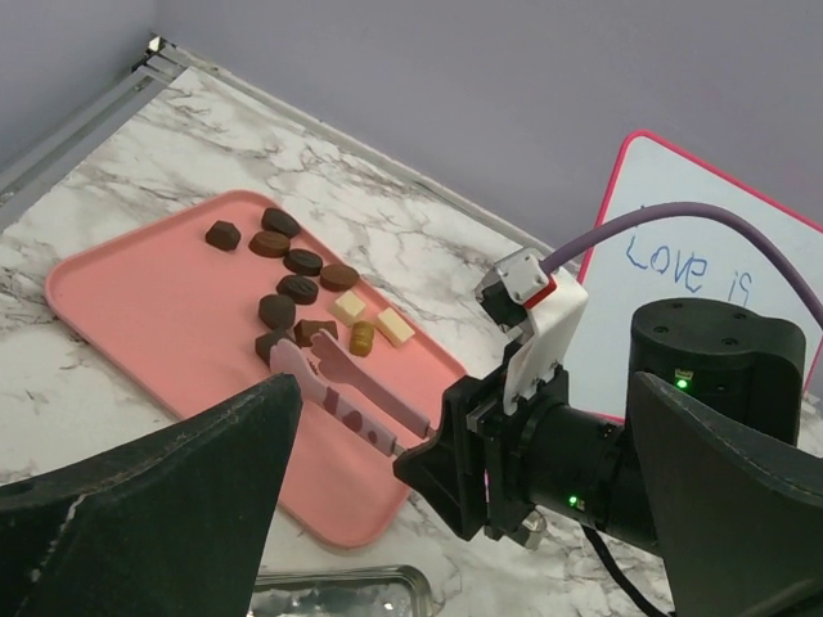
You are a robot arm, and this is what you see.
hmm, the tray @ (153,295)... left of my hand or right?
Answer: left
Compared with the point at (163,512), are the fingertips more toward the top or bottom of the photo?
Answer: top
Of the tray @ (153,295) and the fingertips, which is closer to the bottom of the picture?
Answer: the fingertips
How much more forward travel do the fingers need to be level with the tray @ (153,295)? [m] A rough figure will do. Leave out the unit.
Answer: 0.21
